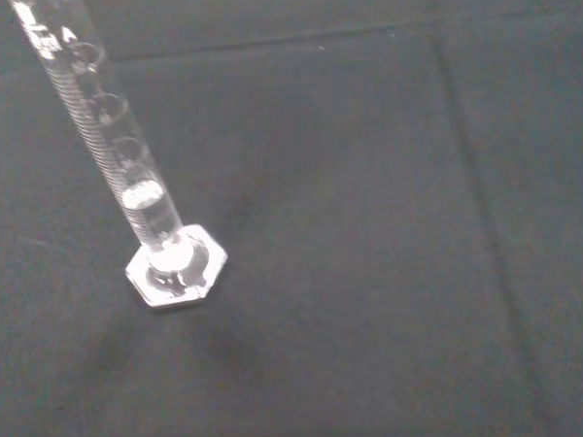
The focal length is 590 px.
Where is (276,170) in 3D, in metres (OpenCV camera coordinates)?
(-0.011, -0.034, 0.417)

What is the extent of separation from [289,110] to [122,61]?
0.179 meters

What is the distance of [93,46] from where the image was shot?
0.822ft

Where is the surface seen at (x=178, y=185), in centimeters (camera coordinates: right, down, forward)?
(-8.0, -2.3, 42.1)

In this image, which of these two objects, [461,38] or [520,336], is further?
[461,38]

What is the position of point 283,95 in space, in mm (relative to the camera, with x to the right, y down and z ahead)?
(-7, -98, 473)

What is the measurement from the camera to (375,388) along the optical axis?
30.2cm

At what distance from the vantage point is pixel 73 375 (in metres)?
0.332

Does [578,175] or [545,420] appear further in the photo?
[578,175]

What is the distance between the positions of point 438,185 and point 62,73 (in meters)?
0.239

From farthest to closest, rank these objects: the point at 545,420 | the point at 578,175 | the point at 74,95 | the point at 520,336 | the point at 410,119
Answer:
1. the point at 410,119
2. the point at 578,175
3. the point at 520,336
4. the point at 545,420
5. the point at 74,95

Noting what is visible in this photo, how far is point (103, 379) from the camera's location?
328mm

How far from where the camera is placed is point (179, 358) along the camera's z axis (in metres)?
0.329

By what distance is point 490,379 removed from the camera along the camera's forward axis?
0.298 meters

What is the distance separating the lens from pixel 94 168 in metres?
0.446

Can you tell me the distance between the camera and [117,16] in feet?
1.951

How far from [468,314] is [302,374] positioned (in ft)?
0.313

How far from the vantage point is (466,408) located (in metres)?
0.290

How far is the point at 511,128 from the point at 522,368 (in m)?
0.182

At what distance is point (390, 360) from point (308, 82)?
0.253 meters

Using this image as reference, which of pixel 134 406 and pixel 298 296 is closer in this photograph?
pixel 134 406

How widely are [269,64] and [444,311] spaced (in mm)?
274

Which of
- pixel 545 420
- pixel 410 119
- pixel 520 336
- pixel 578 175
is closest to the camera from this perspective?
pixel 545 420
